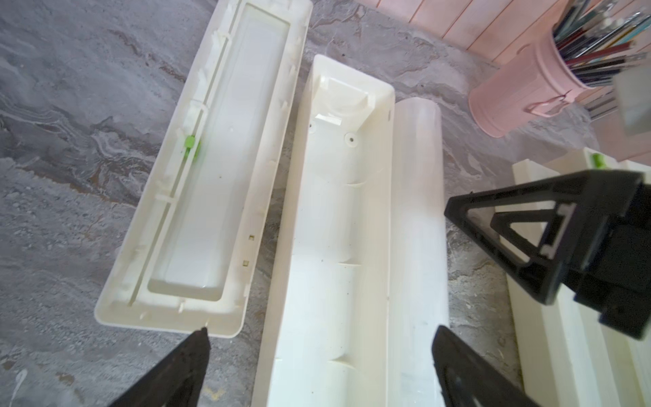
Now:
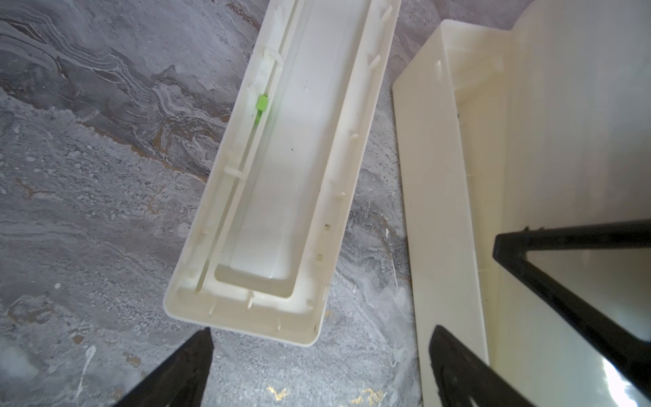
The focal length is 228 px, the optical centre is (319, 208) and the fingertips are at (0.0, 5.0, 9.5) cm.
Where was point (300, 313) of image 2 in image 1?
[228, 313]
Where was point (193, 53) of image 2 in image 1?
[130, 106]
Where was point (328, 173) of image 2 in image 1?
[250, 194]
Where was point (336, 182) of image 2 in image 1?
[257, 200]
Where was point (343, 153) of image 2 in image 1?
[262, 177]
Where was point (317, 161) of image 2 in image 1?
[242, 185]
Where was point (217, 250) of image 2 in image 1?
[150, 265]
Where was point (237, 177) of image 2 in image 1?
[168, 202]
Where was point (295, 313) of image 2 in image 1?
[223, 313]
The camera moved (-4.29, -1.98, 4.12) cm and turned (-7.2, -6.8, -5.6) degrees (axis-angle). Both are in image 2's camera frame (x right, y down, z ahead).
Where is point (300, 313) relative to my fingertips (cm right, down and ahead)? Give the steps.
In image 1: (228, 313)
Lens distortion: small
Corrected for the turn = (228, 313) rotated by (7.2, 6.8, 5.6) degrees = (254, 269)
Parallax in x = 254 - 300 = -46 px
Pixels from centre = 254 - 319 = -65 px
Depth = (focal length * move right - pixels from centre * move ahead) / parallax = (228 * (-4.29) - (-65) * 4.12) / (-46) = (-978.12 - (-267.8)) / (-46) = -710.32 / (-46) = 15.4 cm
Right of the camera ≈ -1.3 cm
Down from the camera ≈ 6.7 cm
From the fingertips = (right, down, depth) - fingertips = (-1.3, 6.7, 15.4) - (0.0, 5.0, 9.5) = (-1.3, 1.7, 5.9) cm
If I closed now, would that point be between the fingertips? no
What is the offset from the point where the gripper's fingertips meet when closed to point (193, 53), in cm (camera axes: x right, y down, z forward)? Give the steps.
In image 1: (130, 106)
Lens distortion: small
Corrected for the turn = (130, 106) rotated by (7.2, 6.8, 5.6) degrees = (172, 63)
Parallax in x = 172 - 193 = -21 px
Pixels from centre = 172 - 319 = -147 px
Depth = (focal length * move right - pixels from centre * move ahead) / parallax = (228 * (-4.29) - (-147) * 4.12) / (-21) = (-978.12 - (-605.64)) / (-21) = -372.48 / (-21) = 17.7 cm
Right of the camera ≈ -9.8 cm
Down from the camera ≈ -11.3 cm
From the fingertips = (right, down, depth) - fingertips = (-9.8, -11.3, 17.7) - (0.0, 5.0, 9.5) = (-9.8, -16.3, 8.2) cm
If I closed now, would that point be between the fingertips? no
